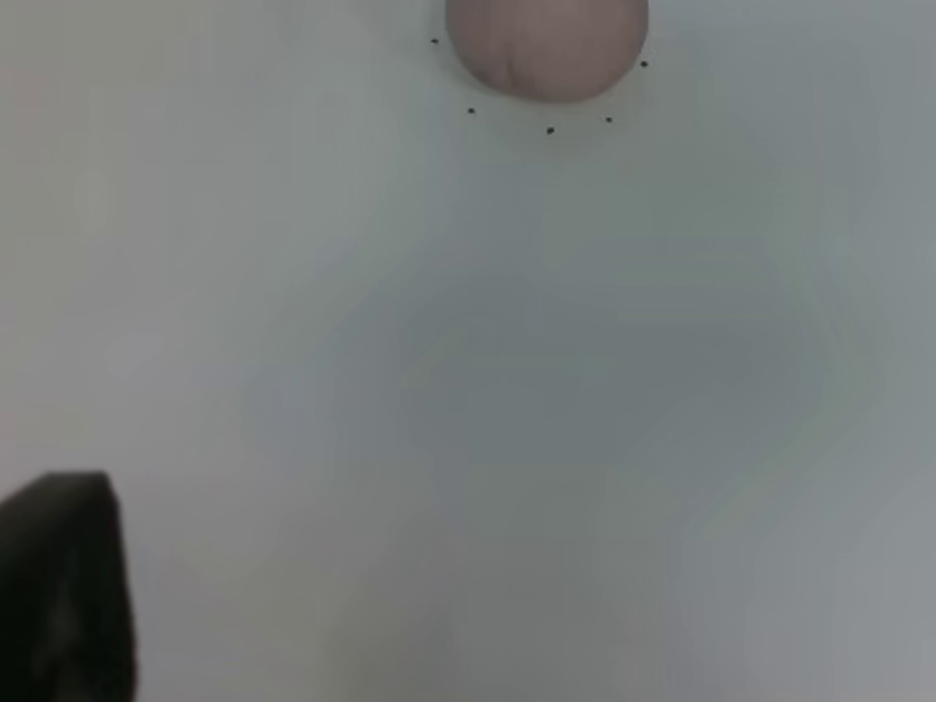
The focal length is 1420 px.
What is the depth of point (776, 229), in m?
0.460
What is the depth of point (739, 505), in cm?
39.7
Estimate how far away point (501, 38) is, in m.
0.467
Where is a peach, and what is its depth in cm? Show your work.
Position in the image: (550, 3)
Opposite edges: (446, 5), (647, 5)
Size in the image = 647 - 446 = 201 px
Physical size ≈ 6.8 cm
Depth = focal length · physical size / size in the image = 1420 · 6.8 / 201 = 48.0 cm
